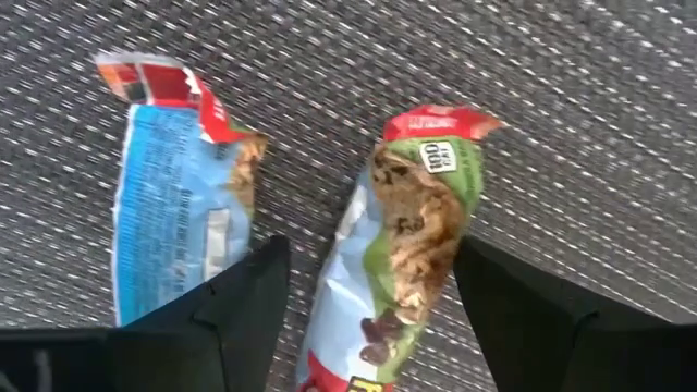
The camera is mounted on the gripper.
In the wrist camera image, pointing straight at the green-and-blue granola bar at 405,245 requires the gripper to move up.
